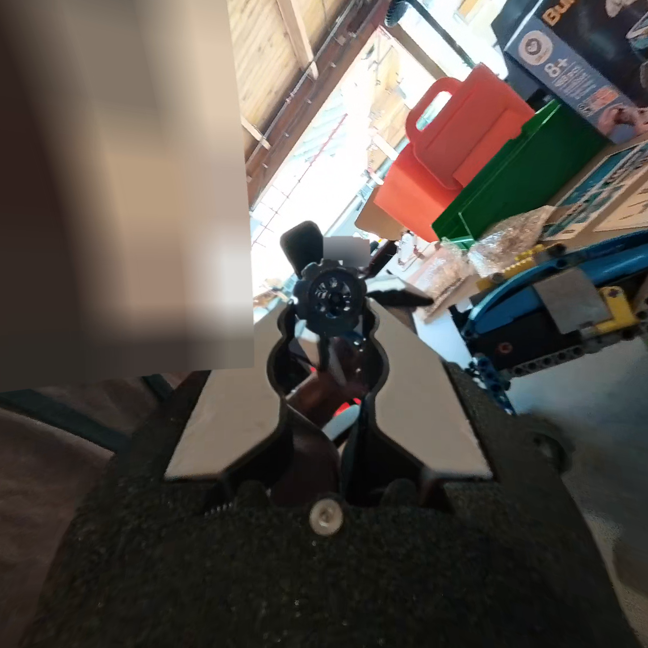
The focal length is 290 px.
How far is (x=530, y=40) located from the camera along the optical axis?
398 mm

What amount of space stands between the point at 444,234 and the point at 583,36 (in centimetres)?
37.8

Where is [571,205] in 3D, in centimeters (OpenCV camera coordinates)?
(36.2, -17.2, 42.4)

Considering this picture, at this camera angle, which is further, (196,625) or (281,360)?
(281,360)

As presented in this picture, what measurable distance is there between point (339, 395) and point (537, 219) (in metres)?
0.354

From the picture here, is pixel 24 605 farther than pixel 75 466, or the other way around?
pixel 75 466

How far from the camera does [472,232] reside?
52.0 centimetres

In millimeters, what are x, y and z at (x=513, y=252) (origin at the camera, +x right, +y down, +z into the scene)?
(266, -98, 405)

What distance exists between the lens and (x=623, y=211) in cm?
31.3

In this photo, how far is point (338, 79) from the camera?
4.767 m

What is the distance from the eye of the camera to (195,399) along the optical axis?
0.265ft

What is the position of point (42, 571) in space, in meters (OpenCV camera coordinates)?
(-0.141, 0.125, 0.146)

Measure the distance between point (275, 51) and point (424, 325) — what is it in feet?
16.480

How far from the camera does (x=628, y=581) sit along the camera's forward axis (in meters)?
0.124

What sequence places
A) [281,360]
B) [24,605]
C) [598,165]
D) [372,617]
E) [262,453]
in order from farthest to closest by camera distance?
[598,165], [24,605], [281,360], [262,453], [372,617]

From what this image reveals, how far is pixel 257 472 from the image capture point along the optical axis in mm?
67

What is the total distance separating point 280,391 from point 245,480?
2.8cm

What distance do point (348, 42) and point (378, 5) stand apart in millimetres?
595

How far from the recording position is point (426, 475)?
61mm

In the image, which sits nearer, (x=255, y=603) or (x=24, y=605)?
(x=255, y=603)

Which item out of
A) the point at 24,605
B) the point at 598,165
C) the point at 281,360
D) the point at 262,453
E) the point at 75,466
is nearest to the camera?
the point at 262,453

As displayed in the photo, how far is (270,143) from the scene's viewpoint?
197.89 inches

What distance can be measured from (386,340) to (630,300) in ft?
0.507
